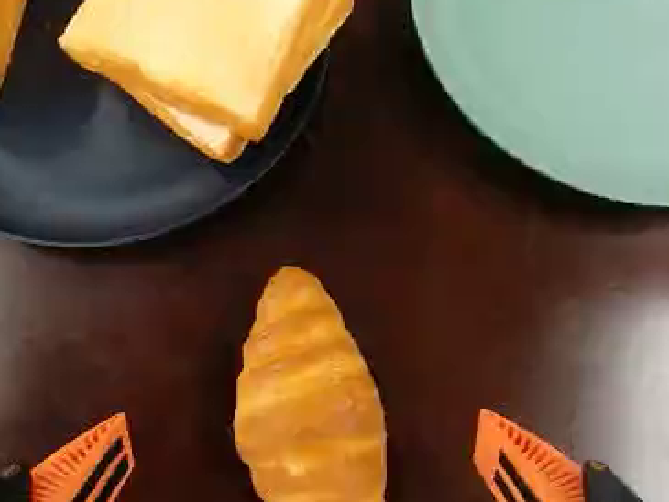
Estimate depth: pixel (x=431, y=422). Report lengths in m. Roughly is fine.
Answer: 0.21
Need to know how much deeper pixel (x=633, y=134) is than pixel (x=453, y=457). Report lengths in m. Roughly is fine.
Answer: 0.05
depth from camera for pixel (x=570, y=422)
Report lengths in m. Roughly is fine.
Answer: 0.22
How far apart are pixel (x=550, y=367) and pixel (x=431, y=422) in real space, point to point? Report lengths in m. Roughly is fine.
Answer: 0.07
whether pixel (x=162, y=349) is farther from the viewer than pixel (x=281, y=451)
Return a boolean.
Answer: true
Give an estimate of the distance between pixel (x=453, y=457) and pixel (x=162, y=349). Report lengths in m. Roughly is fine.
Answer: 0.16
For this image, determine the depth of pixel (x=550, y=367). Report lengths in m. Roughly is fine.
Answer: 0.23
